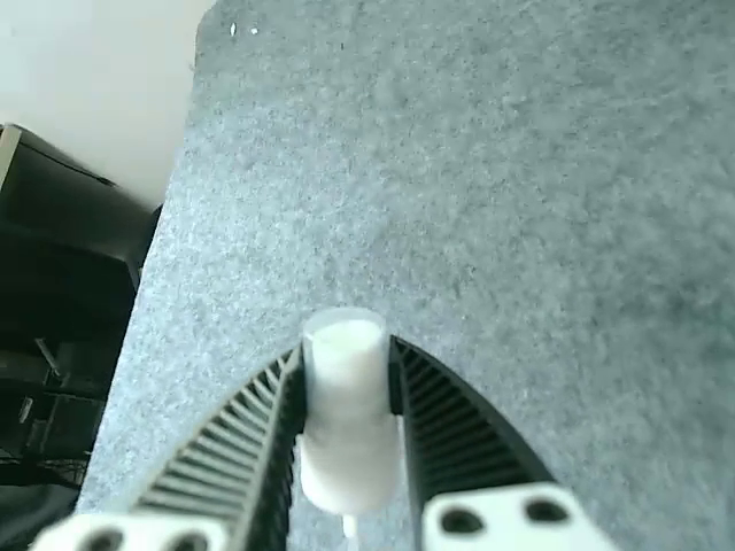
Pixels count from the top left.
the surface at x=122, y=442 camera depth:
16 inches.
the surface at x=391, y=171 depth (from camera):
13 inches.
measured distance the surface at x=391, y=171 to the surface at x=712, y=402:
8 inches.
